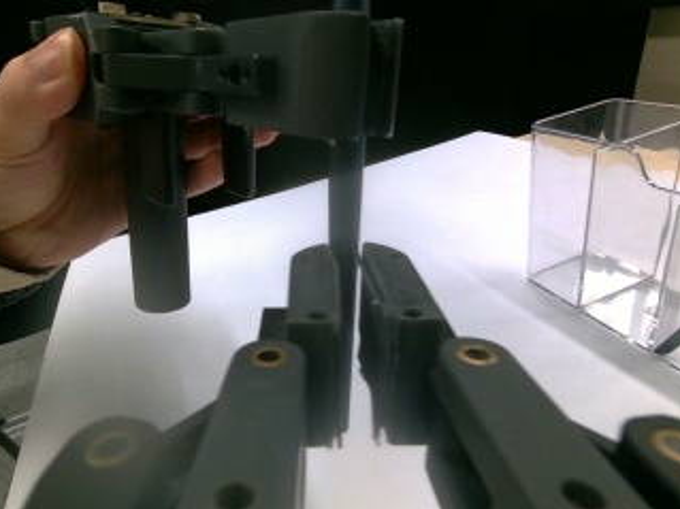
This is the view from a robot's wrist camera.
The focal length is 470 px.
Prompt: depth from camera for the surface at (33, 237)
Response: 7 inches

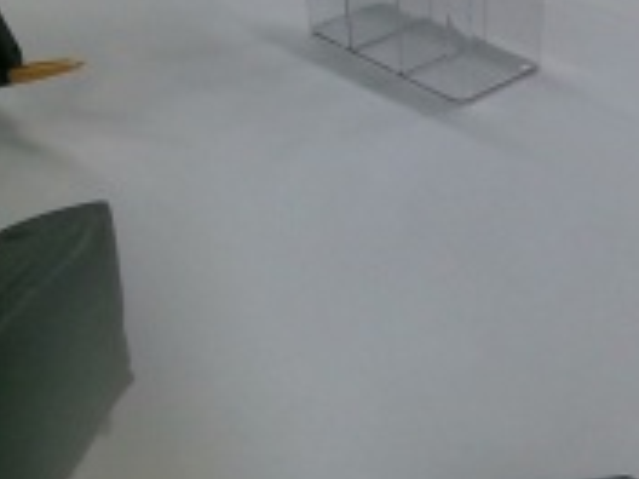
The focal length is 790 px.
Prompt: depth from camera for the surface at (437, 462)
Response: 8 inches

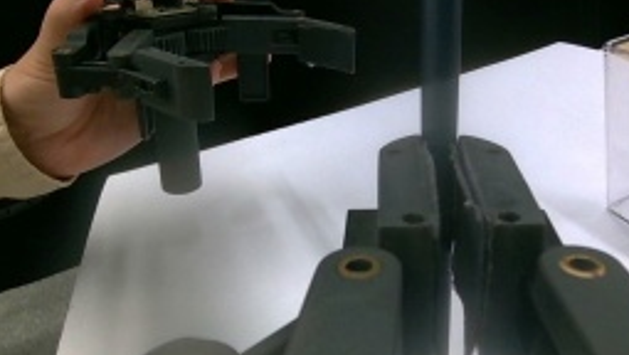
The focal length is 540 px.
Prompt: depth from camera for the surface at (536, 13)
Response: 41 inches

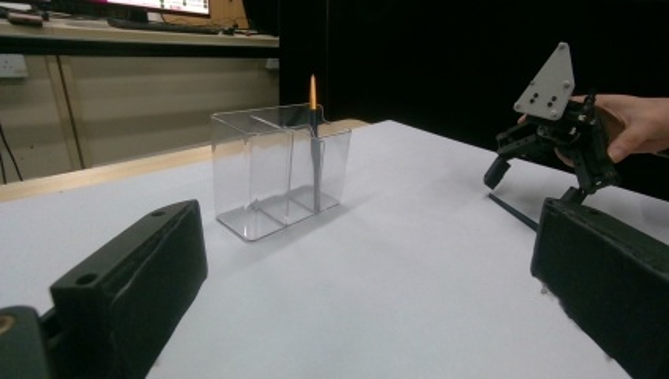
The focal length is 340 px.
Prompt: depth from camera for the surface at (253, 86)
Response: 73 inches

